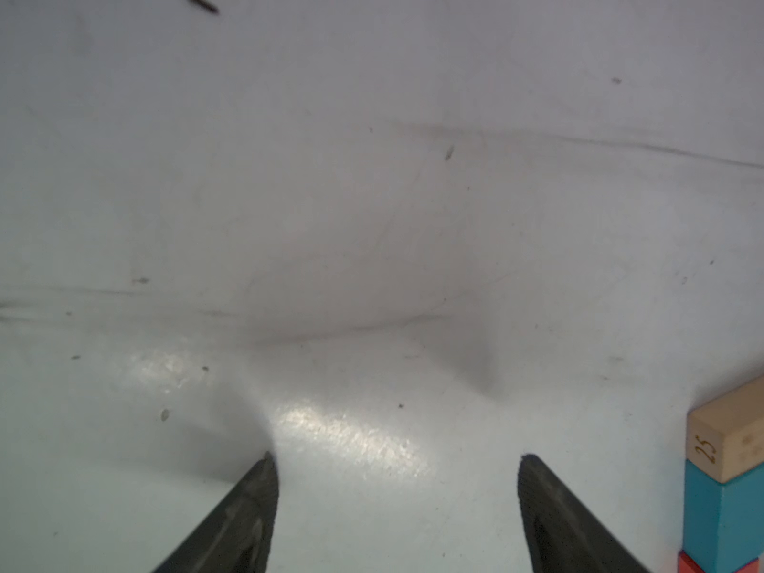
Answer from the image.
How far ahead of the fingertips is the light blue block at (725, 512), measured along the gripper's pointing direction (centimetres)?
2.0 centimetres.
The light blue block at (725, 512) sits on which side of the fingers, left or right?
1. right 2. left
1.
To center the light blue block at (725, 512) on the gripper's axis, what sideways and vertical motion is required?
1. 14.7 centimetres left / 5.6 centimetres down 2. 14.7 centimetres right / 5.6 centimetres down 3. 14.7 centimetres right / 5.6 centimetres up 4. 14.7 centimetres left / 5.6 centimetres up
2.
